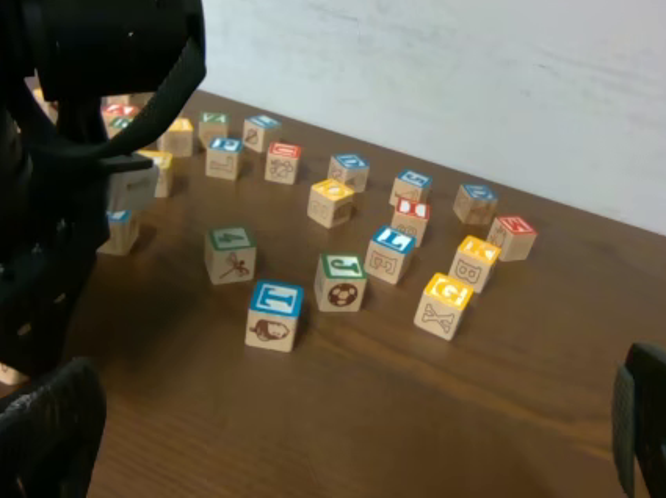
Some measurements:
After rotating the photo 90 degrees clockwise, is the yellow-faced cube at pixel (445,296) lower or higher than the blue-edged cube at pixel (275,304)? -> lower
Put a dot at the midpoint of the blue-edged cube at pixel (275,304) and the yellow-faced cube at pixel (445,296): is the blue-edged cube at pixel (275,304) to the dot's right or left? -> left
